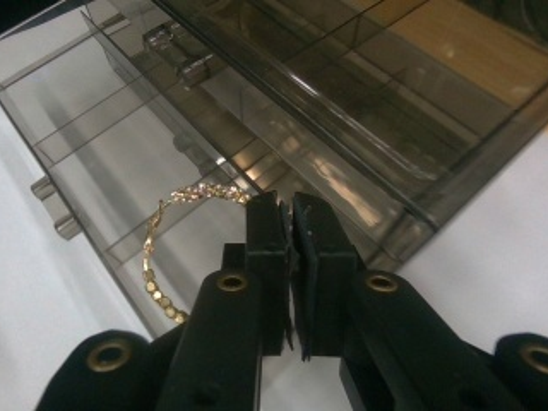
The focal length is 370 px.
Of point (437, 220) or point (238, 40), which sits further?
point (238, 40)

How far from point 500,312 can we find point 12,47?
0.370 metres

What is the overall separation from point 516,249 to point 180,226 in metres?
0.183

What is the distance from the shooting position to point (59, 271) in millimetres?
191

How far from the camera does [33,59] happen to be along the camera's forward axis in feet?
0.874

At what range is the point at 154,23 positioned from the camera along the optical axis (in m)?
0.158

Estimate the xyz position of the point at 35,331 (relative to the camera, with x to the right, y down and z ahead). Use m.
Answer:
(-0.120, 0.063, 0.176)

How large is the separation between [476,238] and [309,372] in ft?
0.383

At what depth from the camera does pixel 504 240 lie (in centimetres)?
21.0

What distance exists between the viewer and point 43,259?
19.4cm

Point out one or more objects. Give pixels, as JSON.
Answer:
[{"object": "gold bracelet", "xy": [168, 249]}]

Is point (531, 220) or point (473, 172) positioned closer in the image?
point (473, 172)

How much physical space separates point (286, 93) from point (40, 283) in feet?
0.543

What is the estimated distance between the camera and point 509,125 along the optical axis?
0.367ft

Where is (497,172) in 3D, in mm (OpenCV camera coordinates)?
(60, -9, 105)

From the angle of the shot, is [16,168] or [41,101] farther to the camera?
[41,101]

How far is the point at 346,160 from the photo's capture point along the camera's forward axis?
109 mm

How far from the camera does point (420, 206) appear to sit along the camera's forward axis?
0.098m
